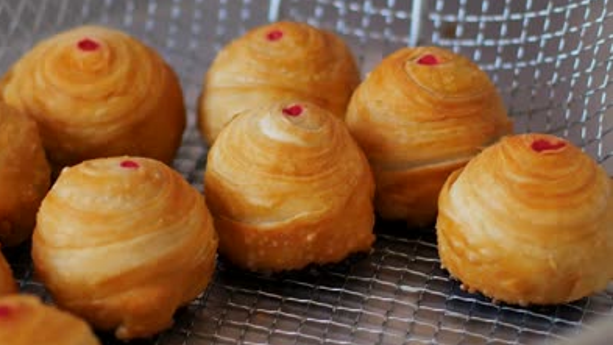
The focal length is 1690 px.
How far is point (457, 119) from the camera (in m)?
0.470
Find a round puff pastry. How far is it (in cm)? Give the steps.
Position in the image: (97, 97)
Endpoints: (7, 74), (184, 119)
Size in pixels = √((184 − 7)² + (119 − 74)²) = 183 px
Physical size ≈ 5.2 cm
Depth = focal length × physical size ÷ size in pixels = 1690 × 5.2 ÷ 183 = 48.0 cm
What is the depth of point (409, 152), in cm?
47.2
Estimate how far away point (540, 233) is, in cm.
43.4
